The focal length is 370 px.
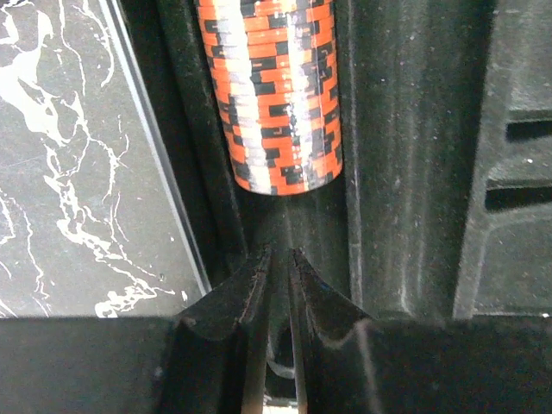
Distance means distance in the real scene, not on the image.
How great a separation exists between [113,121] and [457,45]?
143 millimetres

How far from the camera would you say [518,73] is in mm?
124

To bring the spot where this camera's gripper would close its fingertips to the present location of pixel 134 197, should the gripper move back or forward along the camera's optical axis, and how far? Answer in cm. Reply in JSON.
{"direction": "forward", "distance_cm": 4.4}

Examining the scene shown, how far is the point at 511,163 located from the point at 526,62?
0.036 meters

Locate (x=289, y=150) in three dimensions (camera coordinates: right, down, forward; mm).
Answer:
(4, -17, 112)

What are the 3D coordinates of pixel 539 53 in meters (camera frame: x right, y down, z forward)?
(0.087, -0.051, 0.120)

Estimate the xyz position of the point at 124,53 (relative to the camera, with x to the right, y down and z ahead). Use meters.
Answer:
(-0.040, -0.041, 0.100)

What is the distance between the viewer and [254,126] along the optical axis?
10.9cm

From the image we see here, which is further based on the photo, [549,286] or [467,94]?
[549,286]

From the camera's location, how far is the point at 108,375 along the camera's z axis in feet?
0.100

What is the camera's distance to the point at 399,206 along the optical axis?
15.0cm

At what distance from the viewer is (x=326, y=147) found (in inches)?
4.56

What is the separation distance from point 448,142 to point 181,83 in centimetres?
9.4

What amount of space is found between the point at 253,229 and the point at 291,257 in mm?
22

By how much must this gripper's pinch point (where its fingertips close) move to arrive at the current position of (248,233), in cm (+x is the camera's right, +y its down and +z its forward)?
(-1.2, -0.9, 0.0)

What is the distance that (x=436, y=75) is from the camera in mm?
124

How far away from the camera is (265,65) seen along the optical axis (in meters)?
0.100

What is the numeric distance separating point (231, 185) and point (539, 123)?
113 mm

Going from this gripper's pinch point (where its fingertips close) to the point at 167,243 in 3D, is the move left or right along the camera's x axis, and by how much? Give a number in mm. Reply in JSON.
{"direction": "left", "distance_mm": 61}

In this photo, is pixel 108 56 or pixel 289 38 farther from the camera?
pixel 108 56

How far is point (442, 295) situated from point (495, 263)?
0.029 metres

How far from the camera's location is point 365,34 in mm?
115

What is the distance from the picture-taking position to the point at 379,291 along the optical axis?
17.0 cm

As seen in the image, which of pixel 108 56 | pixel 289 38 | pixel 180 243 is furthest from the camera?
pixel 180 243

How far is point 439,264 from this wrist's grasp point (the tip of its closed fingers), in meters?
0.070

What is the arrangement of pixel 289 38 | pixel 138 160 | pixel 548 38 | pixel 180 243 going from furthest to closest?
pixel 180 243, pixel 138 160, pixel 548 38, pixel 289 38

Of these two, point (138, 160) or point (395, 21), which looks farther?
point (138, 160)
